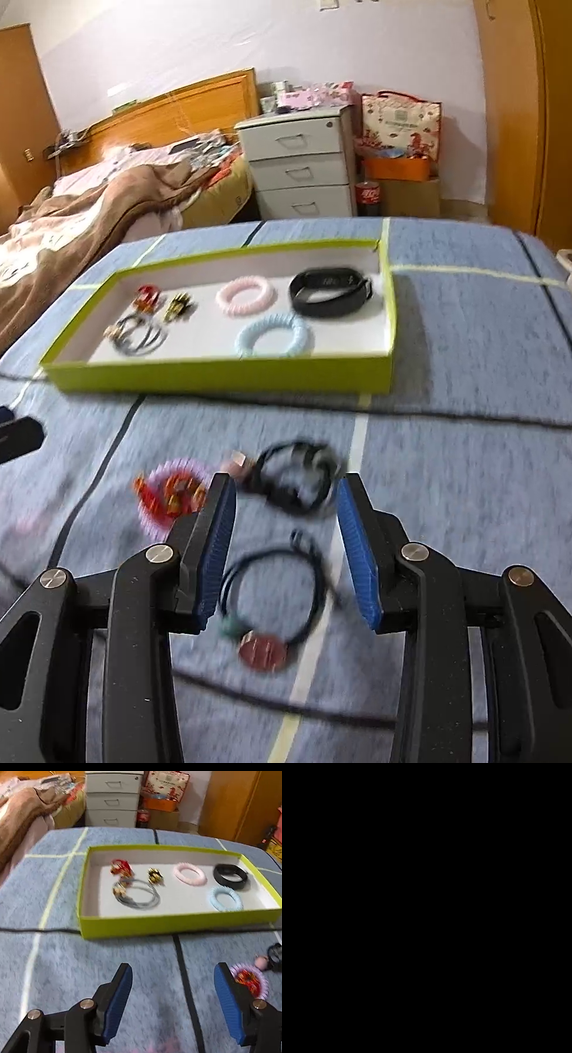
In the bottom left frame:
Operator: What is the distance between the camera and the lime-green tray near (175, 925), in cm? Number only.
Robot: 19.8
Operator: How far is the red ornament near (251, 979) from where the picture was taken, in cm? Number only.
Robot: 16.6
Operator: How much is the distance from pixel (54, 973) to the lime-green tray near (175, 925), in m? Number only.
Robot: 0.134
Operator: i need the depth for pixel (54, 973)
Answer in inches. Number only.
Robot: 6.5
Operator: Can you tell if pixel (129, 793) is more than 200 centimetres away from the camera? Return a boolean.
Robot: False
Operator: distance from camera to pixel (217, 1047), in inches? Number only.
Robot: 4.8
